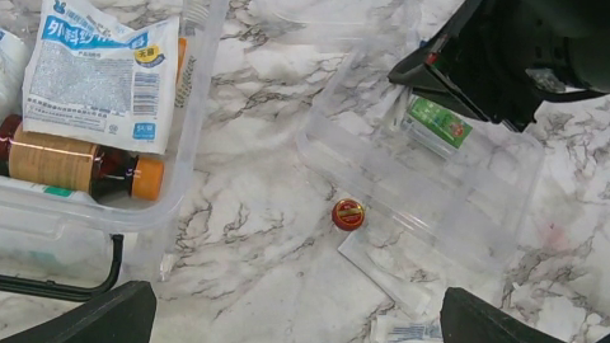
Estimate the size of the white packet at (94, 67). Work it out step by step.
True span: about 8.9 cm
Edges: (32, 56), (176, 83)
Span in pixels = sqrt((176 - 32)^2 + (83 - 56)^2) = 147 px
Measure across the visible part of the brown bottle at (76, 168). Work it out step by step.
True span: about 3.2 cm
Edges: (71, 190), (83, 141)
Span in pixels = sqrt((83 - 71)^2 + (190 - 141)^2) = 50 px
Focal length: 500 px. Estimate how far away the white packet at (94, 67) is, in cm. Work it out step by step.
Distance = focal length * true span / span in pixels = 500 * 8.9 / 147 = 30.3 cm
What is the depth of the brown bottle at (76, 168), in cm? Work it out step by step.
Distance = focal length * true span / span in pixels = 500 * 3.2 / 50 = 32.0 cm
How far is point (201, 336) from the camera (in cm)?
33.5
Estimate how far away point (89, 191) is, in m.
0.317
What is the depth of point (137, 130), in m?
0.320
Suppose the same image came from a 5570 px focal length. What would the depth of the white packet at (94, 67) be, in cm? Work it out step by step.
Distance = focal length * true span / span in pixels = 5570 * 8.9 / 147 = 337.2 cm
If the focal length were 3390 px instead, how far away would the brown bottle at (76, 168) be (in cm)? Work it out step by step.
Distance = focal length * true span / span in pixels = 3390 * 3.2 / 50 = 217.0 cm
